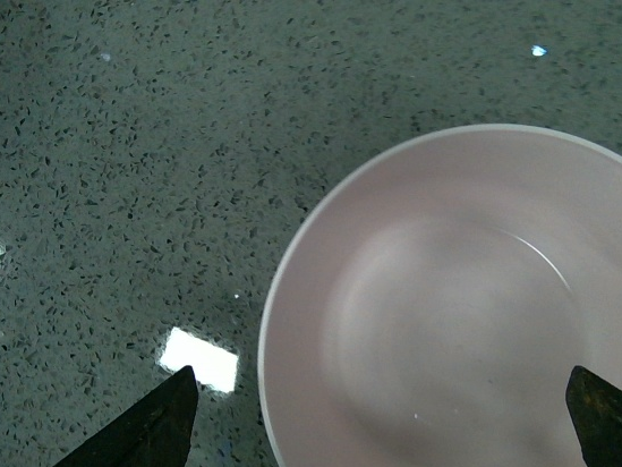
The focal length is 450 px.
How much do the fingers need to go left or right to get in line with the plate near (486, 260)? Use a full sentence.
The lateral move that lines the hand up with the plate is 1.7in to the right.

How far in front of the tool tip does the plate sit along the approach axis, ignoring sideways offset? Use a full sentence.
The remaining forward travel before the fingers are even with the plate is 2.3in.

